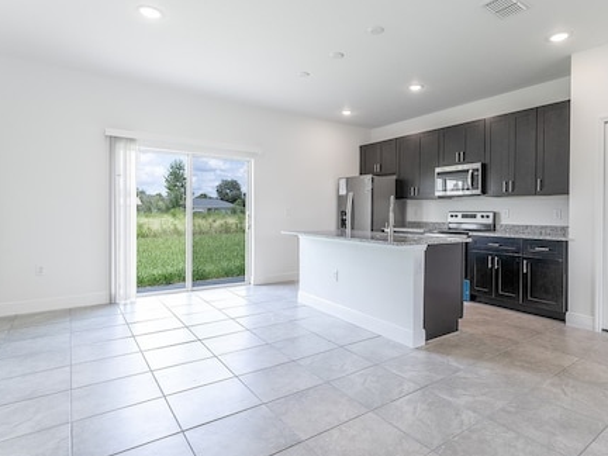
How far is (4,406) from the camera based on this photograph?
248 cm

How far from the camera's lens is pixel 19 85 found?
4461mm

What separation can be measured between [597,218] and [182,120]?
5322mm

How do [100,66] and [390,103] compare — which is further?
[390,103]

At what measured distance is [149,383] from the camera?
8.77 ft

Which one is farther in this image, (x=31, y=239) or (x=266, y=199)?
(x=266, y=199)

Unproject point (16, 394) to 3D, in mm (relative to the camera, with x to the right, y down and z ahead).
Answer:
(-1816, 1064, 2615)

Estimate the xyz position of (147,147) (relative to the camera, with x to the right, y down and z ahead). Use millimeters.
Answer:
(-2103, -1127, 5202)

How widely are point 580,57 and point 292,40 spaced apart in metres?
2.97

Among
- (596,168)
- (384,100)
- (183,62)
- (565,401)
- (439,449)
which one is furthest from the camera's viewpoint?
(384,100)

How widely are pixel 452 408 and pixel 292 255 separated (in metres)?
4.44

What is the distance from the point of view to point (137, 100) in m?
5.05

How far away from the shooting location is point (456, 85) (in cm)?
443

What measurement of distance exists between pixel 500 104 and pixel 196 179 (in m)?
4.60

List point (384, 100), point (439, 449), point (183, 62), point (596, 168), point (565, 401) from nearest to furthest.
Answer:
point (439, 449) → point (565, 401) → point (596, 168) → point (183, 62) → point (384, 100)

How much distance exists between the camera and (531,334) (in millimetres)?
3277

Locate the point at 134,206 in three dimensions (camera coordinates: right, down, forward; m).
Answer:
(-2.17, -0.30, 5.01)

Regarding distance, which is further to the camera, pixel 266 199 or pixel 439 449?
pixel 266 199

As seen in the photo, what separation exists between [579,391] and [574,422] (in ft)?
1.41

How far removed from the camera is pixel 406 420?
6.64 ft

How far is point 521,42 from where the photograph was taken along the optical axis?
3.17 meters

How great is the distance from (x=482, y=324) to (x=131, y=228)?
445 cm

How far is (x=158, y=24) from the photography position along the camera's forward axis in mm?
3358
